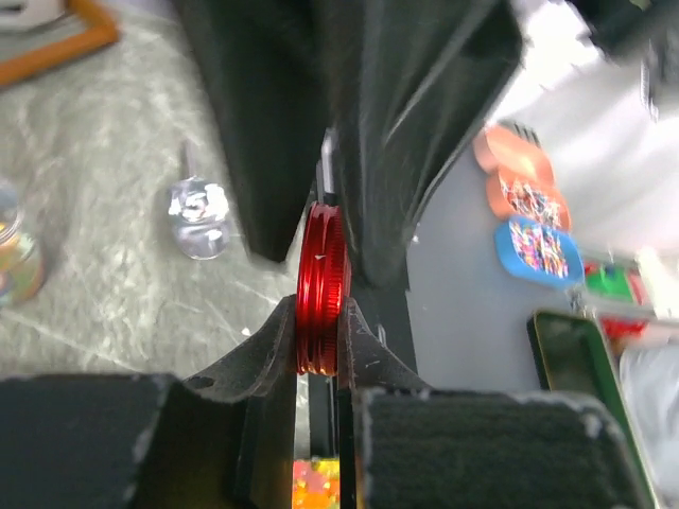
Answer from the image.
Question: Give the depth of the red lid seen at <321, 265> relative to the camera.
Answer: Around 12.7 cm

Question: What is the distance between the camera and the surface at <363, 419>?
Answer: Around 3.9 cm

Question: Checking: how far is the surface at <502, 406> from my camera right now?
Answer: Around 3.3 cm

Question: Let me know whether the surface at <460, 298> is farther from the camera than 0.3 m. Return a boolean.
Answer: True

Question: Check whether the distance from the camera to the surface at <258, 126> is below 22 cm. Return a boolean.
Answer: True

